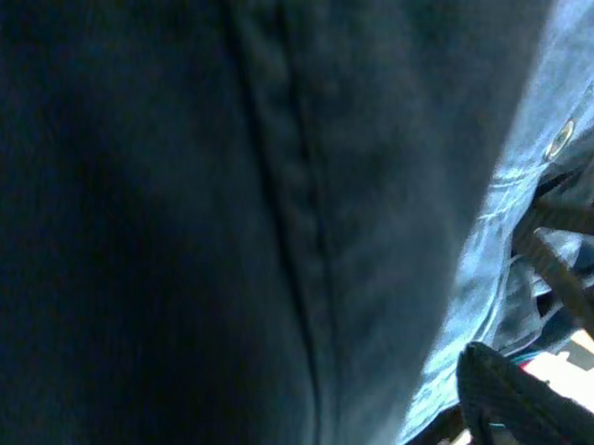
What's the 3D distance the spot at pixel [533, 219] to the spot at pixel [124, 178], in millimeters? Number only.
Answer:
175
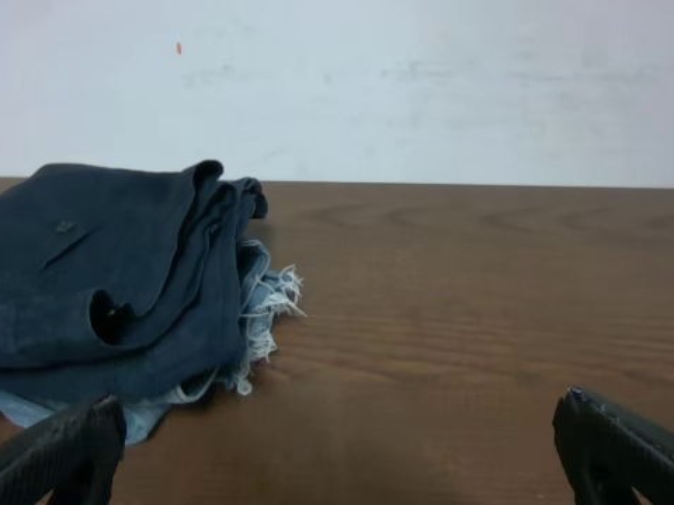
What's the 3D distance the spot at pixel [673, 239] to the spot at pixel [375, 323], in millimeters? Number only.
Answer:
362
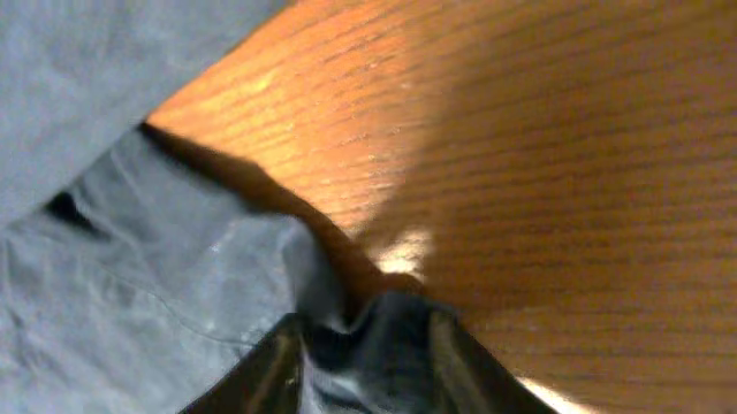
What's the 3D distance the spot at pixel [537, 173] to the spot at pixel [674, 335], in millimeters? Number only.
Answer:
43
